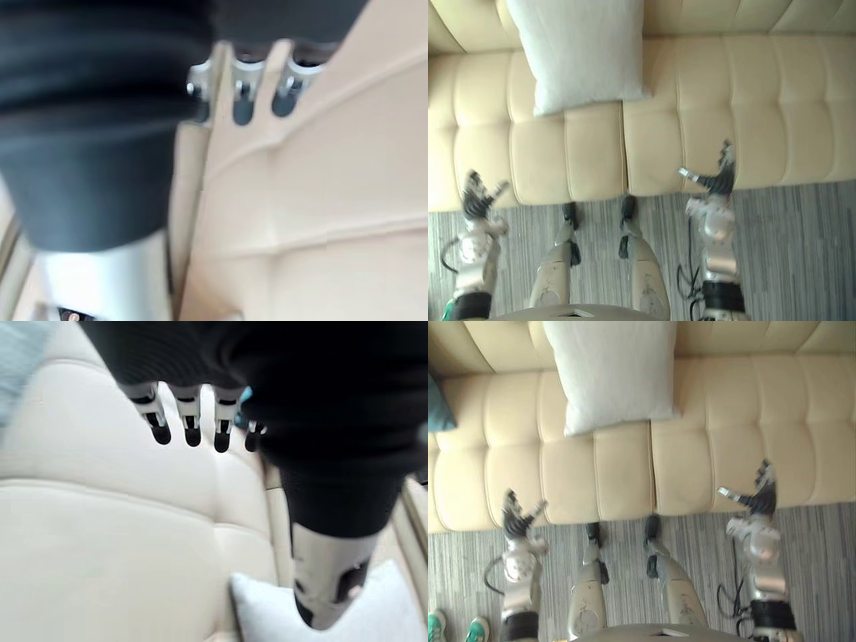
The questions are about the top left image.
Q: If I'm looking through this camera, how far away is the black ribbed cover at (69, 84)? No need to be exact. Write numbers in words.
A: five centimetres
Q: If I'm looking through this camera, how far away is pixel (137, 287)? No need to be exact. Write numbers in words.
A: eight centimetres
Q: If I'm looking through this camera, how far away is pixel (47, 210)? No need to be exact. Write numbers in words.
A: six centimetres
